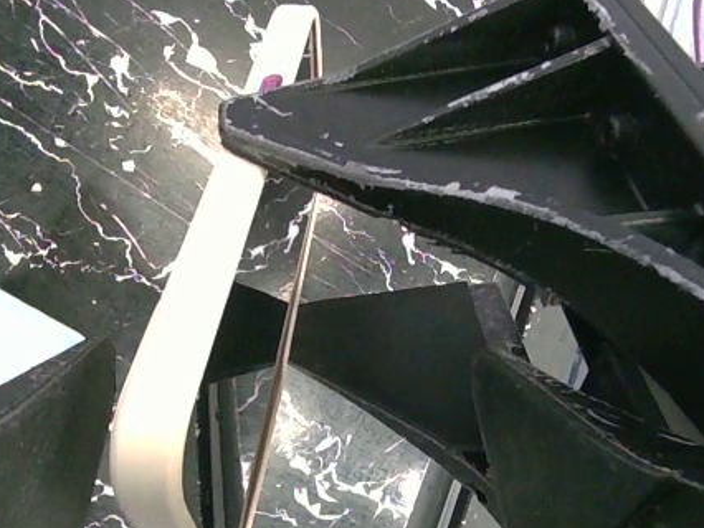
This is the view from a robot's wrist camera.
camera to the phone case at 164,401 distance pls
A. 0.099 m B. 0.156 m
A
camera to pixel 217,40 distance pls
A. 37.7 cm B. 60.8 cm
A
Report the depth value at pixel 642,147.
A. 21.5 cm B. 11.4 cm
B
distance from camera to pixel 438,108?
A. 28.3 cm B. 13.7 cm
B
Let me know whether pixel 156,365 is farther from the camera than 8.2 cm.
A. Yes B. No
A
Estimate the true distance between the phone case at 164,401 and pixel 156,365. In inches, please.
0.3 in.
